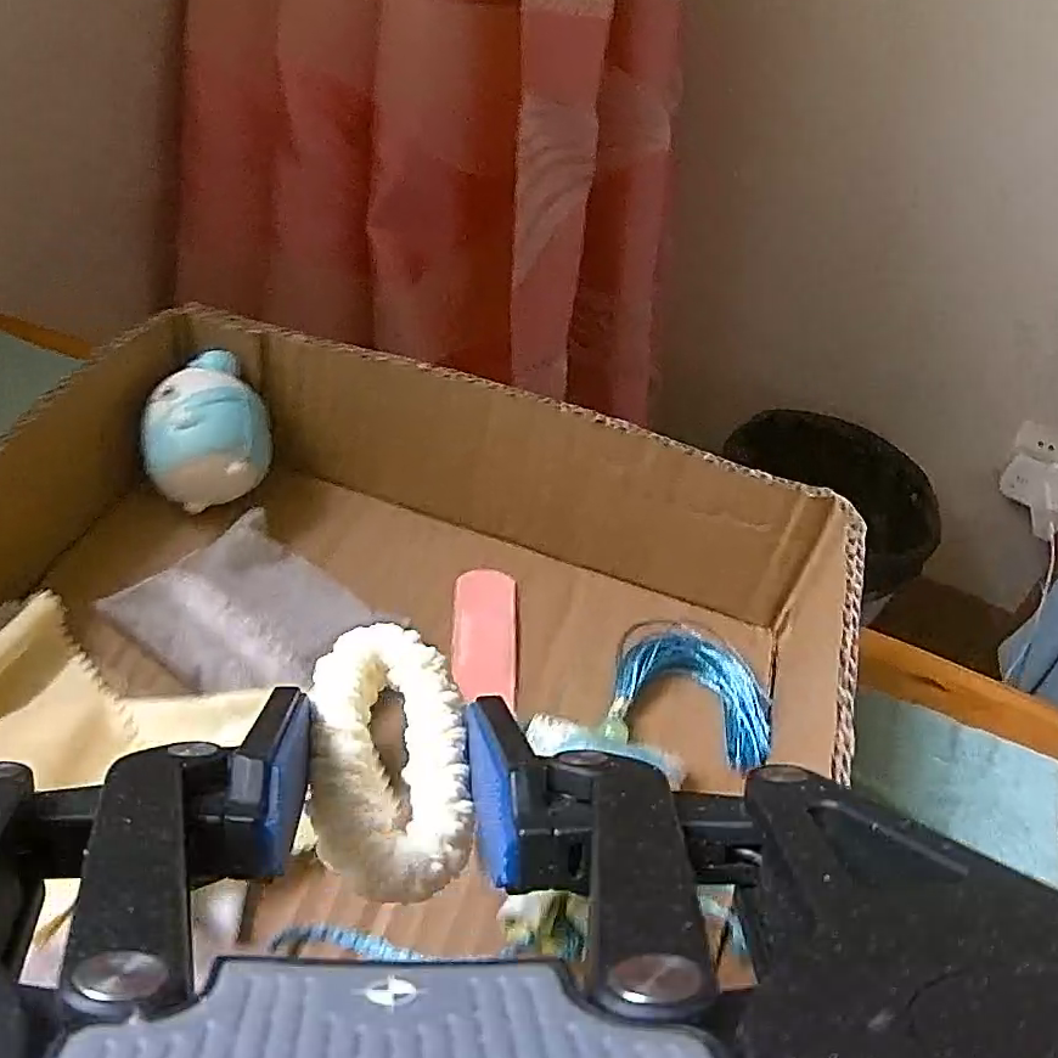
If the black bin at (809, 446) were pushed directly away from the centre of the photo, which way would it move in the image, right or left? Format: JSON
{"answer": "right"}

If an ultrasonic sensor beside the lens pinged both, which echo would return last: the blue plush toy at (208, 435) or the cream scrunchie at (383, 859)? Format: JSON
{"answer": "the blue plush toy"}

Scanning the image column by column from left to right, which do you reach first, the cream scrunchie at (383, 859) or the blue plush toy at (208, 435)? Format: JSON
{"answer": "the blue plush toy"}

